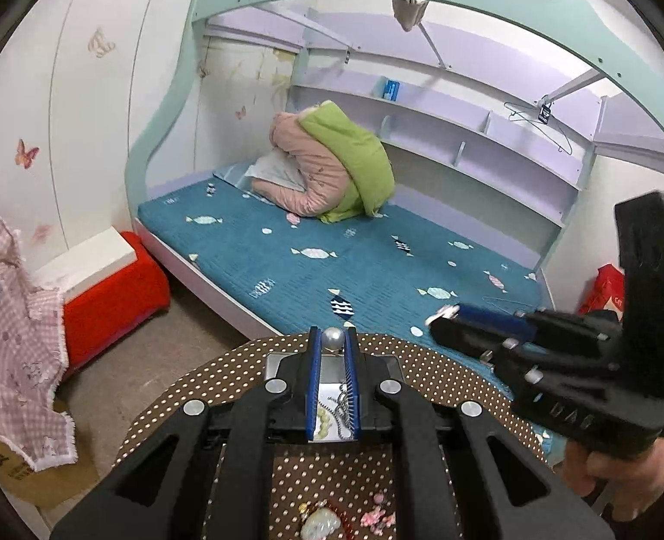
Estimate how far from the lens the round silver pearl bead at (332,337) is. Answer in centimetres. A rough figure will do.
12 centimetres.

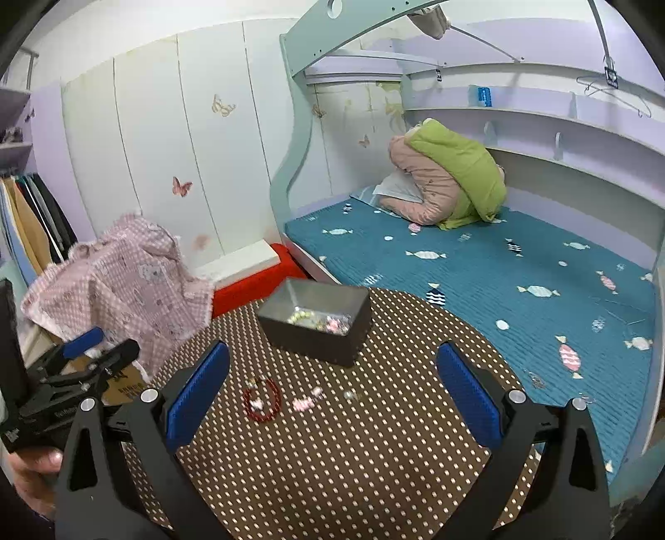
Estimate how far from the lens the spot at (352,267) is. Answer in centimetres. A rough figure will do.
107 centimetres.

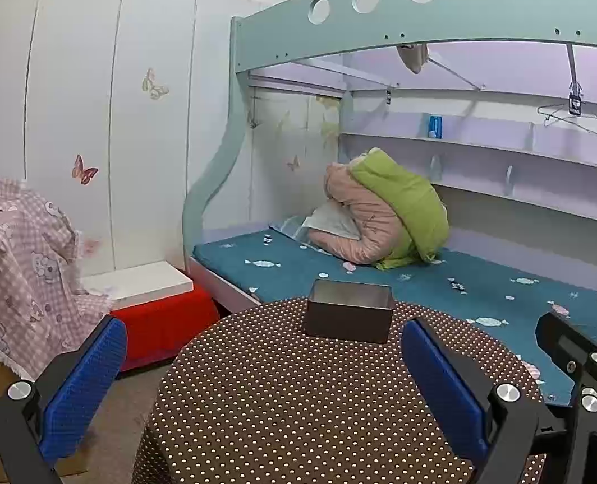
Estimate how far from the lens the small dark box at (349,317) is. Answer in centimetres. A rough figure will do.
56 centimetres.

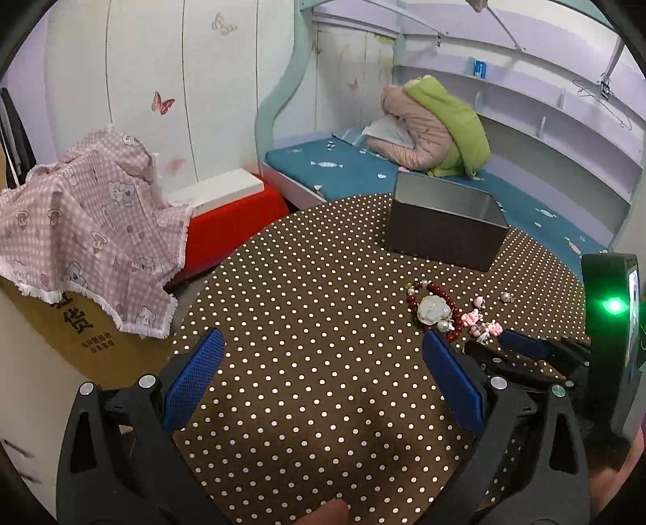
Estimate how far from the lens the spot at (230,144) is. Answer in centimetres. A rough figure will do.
121 centimetres.

